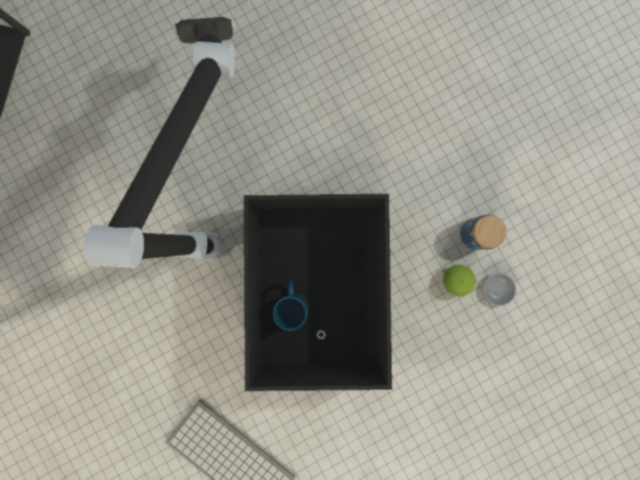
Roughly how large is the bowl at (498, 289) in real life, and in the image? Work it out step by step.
Real size ≈ 7.8 cm
Edge pixels: (488, 300), (511, 278)
Size in pixels = √((511 − 488)² + (300 − 278)²) = 32 px
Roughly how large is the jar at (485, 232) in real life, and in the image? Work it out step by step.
Real size ≈ 10.9 cm
Edge pixels: (460, 232), (506, 232)
Size in pixels = 506 − 460 = 46 px
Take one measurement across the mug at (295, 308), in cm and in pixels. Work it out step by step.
Real size ≈ 7.6 cm
Edge pixels: (279, 300), (306, 314)
Size in pixels = √((306 − 279)² + (314 − 300)²) = 30 px
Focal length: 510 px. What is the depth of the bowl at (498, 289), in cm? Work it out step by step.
Distance from the camera = focal length × real size ÷ size in pixels = 510 × 7.8 ÷ 32 = 124.3 cm
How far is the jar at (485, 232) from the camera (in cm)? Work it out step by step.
Distance from the camera = focal length × real size ÷ size in pixels = 510 × 10.9 ÷ 46 = 120.8 cm
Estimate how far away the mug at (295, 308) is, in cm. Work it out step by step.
Distance from the camera = focal length × real size ÷ size in pixels = 510 × 7.6 ÷ 30 = 129.2 cm
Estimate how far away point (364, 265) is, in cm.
125.6
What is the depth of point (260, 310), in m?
1.231
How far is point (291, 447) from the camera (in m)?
1.246
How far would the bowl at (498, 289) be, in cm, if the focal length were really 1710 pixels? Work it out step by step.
Distance from the camera = focal length × real size ÷ size in pixels = 1710 × 7.8 ÷ 32 = 416.8 cm
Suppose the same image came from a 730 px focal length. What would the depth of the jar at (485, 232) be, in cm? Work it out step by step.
Distance from the camera = focal length × real size ÷ size in pixels = 730 × 10.9 ÷ 46 = 173.0 cm
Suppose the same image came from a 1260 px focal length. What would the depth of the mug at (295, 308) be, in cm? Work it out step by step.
Distance from the camera = focal length × real size ÷ size in pixels = 1260 × 7.6 ÷ 30 = 319.2 cm
